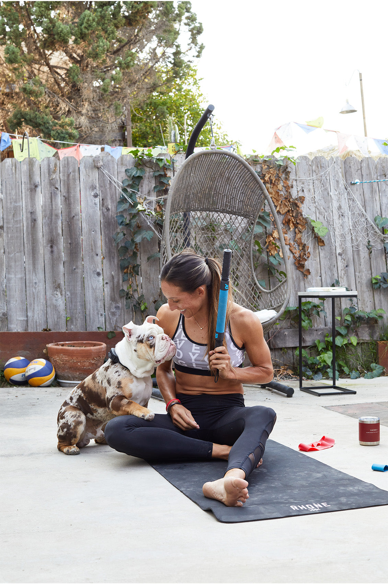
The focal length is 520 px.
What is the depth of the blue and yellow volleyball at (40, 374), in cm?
416.8
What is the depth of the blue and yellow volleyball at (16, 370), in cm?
422.7
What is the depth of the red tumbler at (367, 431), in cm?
244.5
